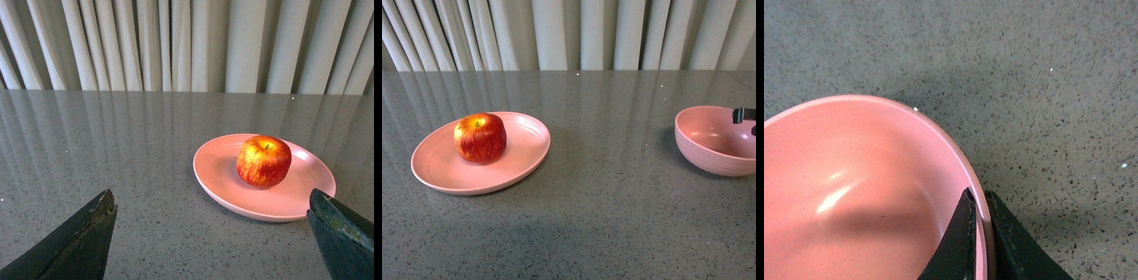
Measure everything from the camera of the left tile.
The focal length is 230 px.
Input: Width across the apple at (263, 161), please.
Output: About 0.07 m, judging by the image.
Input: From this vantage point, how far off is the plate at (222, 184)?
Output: About 0.34 m.
